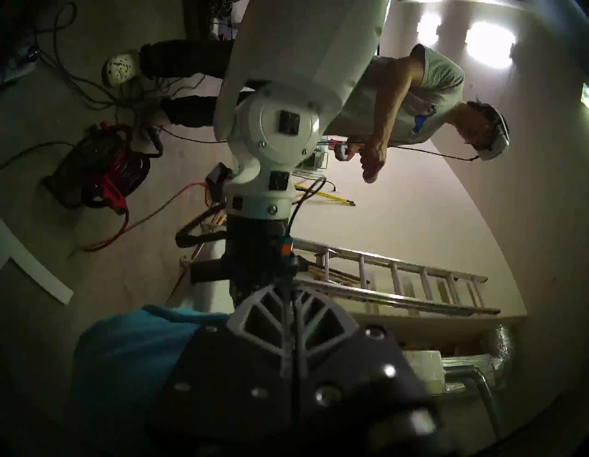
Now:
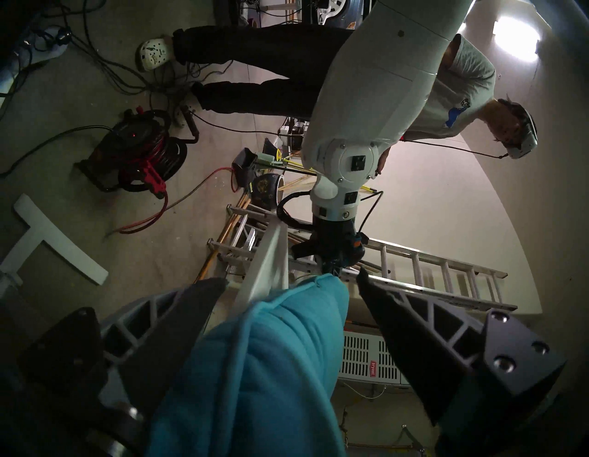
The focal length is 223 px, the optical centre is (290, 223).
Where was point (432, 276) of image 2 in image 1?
[411, 284]
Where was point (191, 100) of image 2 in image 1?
[159, 115]
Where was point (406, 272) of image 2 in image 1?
[386, 282]
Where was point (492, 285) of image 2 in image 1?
[473, 290]
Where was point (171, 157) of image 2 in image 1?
[133, 172]
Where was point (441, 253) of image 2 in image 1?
[420, 261]
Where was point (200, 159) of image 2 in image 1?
[172, 174]
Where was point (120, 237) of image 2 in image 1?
[86, 256]
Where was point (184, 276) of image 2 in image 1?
[155, 296]
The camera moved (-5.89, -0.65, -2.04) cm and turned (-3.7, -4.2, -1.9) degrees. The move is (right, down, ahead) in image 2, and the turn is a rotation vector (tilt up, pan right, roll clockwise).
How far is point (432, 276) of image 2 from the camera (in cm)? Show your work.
Same point in image 1: (411, 284)
Lens distortion: too large to triangulate
Depth by eye ~ 191.0 cm
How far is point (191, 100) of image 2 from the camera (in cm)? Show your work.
Same point in image 1: (159, 115)
Lens distortion: too large to triangulate
Depth by eye ~ 117.9 cm
